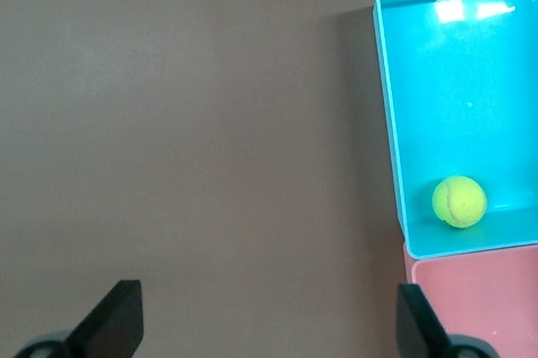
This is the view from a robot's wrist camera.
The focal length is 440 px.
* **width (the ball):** 6.6 cm
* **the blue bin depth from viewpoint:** 48.3 cm
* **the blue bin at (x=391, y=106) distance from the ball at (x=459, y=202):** 16.0 cm
